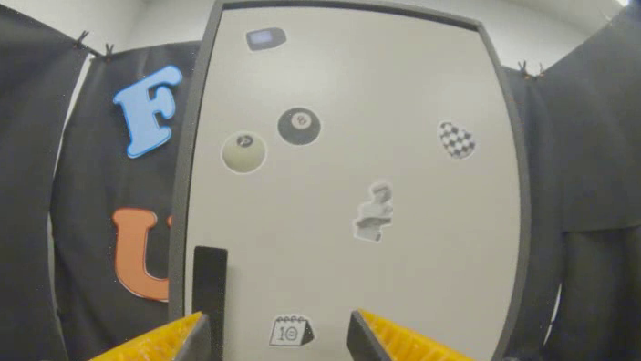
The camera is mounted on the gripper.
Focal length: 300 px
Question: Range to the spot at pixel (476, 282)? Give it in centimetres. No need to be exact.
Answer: 26 cm

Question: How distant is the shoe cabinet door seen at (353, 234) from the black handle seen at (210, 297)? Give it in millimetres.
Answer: 147 mm

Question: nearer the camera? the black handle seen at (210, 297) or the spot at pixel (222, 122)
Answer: the black handle seen at (210, 297)

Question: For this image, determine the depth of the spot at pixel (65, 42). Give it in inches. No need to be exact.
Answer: 32 in

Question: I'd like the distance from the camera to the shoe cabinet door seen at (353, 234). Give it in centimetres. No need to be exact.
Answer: 27 cm

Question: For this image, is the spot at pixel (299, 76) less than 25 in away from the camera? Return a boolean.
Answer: true

